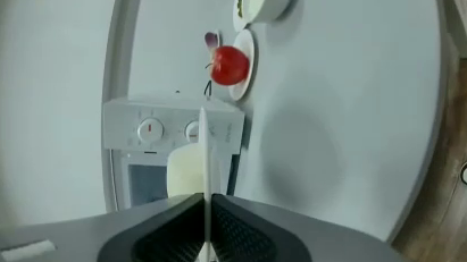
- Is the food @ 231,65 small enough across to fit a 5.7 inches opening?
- yes
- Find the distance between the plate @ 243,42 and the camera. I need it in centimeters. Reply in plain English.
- The z-distance from the camera to the plate @ 243,42 is 35.0 centimeters.
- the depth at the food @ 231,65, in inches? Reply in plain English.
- In camera coordinates, the food @ 231,65 has a depth of 12.4 inches.
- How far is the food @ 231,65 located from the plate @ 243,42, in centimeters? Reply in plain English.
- In the real scene, the food @ 231,65 and the plate @ 243,42 are separated by 7.6 centimeters, point to point.
